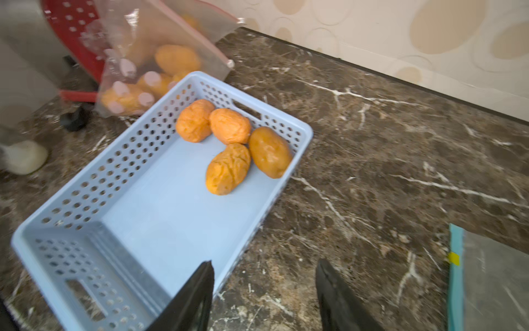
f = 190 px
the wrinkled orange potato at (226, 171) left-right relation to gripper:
Left.
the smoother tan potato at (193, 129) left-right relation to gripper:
Left.
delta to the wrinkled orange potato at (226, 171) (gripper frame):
Left 59 millimeters, down 50 millimeters and forward 190 millimeters.
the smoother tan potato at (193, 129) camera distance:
336 millimeters.
